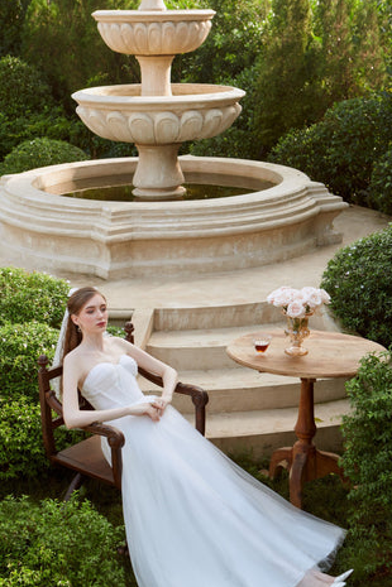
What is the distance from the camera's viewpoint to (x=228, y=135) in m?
13.6

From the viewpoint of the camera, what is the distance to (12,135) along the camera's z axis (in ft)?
50.7

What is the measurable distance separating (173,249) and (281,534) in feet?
13.7

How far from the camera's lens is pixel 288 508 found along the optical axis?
216 inches

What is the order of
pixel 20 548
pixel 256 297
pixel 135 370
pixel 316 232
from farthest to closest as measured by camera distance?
1. pixel 316 232
2. pixel 256 297
3. pixel 135 370
4. pixel 20 548

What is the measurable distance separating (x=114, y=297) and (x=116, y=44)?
9.39ft

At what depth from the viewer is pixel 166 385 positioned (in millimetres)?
5579

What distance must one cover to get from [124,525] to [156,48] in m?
5.60

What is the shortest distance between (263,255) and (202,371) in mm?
2224

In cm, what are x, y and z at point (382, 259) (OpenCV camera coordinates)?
(158, -29, 779)

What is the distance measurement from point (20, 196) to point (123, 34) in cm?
196

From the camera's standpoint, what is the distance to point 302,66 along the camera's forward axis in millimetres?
13163

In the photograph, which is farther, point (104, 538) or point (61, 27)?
point (61, 27)

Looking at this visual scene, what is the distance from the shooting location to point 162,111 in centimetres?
920

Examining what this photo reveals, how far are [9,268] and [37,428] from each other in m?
1.81

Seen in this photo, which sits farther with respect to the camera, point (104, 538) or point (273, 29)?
point (273, 29)

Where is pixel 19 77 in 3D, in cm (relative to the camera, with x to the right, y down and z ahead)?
(-314, -385, 1639)

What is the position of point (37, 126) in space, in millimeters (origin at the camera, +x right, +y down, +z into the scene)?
(-2679, -2816, 15527)

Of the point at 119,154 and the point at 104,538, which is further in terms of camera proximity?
the point at 119,154

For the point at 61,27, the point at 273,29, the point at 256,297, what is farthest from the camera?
the point at 61,27

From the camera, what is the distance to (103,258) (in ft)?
29.3

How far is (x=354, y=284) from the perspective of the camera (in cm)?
770

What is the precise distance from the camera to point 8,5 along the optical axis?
18.4 m
